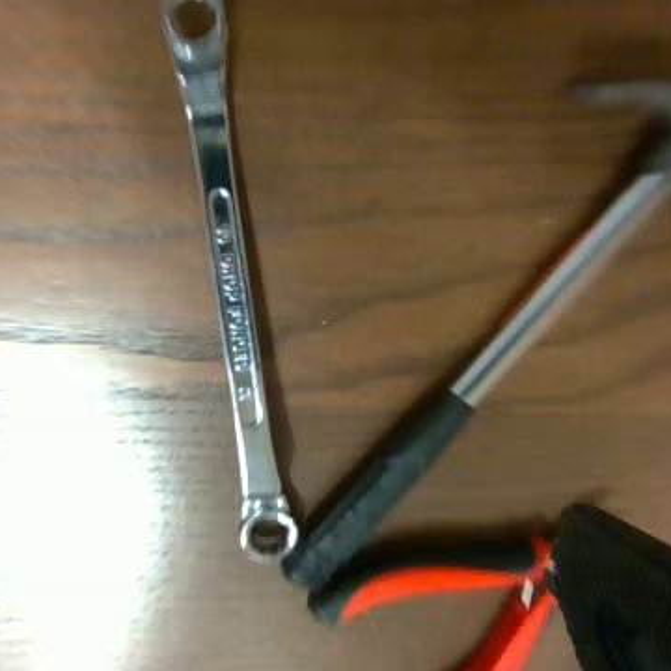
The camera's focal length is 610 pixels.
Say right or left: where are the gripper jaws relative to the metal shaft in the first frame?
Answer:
left
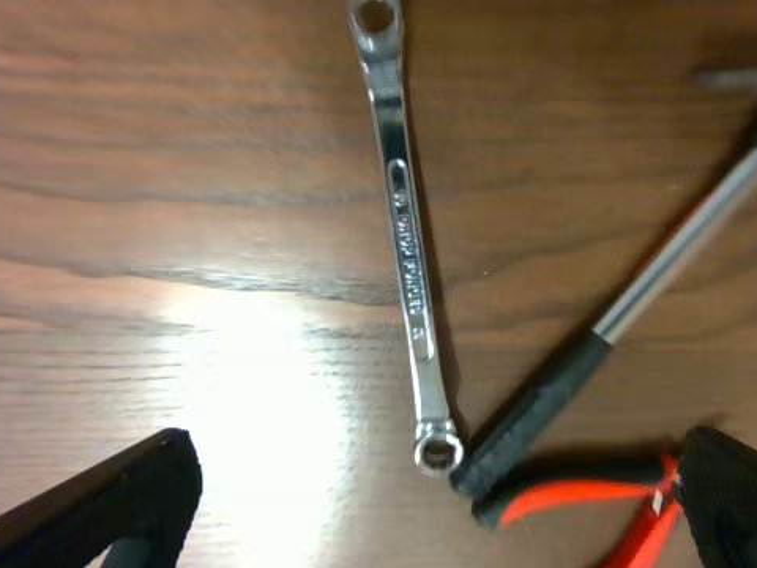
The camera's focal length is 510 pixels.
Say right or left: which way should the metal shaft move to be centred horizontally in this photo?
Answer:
left
